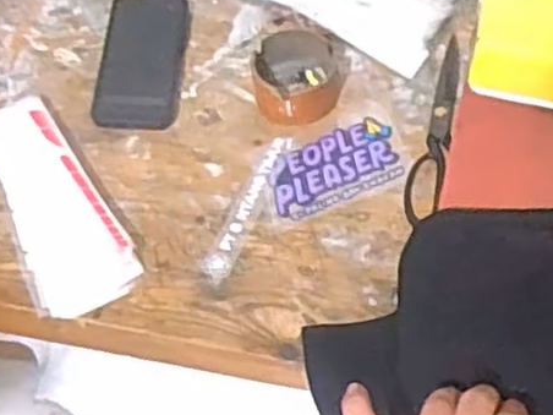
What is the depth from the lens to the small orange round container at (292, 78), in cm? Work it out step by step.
Edge pixels: (297, 29), (297, 126)
Physical size across the line of sight ≈ 9.6 cm
Size in the image = 126 - 29 = 97 px
Focal length ≈ 850 px
Depth = focal length × physical size / size in the image = 850 × 9.6 / 97 = 84.1 cm
